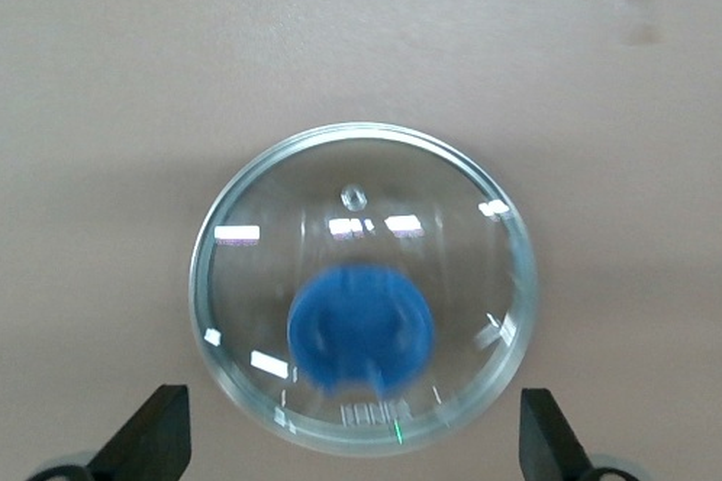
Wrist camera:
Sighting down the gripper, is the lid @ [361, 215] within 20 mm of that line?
No.
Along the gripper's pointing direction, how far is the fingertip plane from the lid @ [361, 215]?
0.124 m.
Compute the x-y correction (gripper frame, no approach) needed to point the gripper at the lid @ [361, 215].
0.006 m left / 0.038 m up.
